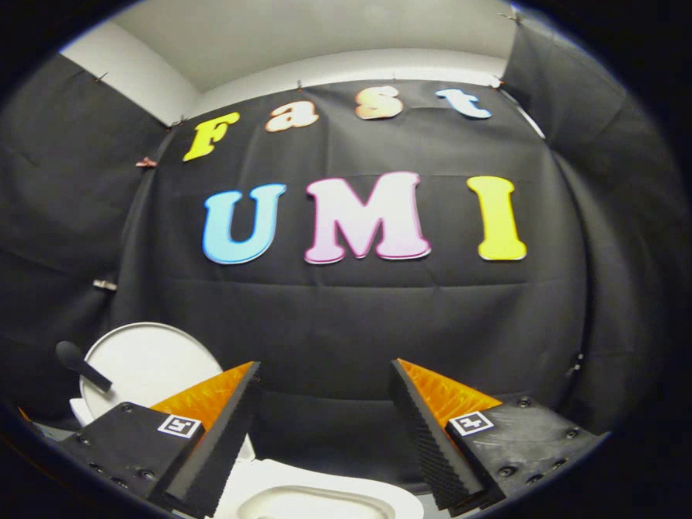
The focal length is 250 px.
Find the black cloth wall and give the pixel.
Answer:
(352, 322)

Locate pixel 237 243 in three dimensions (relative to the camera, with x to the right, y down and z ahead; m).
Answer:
(-0.365, -0.063, 0.802)

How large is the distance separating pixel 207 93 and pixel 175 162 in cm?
143.0

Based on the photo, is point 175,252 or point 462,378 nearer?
point 462,378

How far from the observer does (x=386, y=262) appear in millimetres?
697

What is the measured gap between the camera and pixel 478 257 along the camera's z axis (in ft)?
2.146

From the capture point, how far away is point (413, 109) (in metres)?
0.870

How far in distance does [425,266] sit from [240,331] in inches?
22.91

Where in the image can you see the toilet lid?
[151, 360]

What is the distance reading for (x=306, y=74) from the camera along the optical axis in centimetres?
138.3

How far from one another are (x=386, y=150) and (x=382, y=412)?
94.9 cm

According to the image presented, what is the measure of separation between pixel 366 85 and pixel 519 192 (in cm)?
91.9

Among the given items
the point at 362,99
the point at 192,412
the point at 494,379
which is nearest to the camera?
the point at 192,412

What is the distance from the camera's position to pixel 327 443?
0.535 meters

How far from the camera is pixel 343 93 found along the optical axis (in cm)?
97.9

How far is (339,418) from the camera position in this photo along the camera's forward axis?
563mm

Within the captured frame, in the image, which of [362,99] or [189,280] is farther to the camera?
[362,99]

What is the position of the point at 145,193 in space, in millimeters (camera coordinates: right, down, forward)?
(-929, -361, 881)

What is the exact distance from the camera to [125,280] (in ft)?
2.517
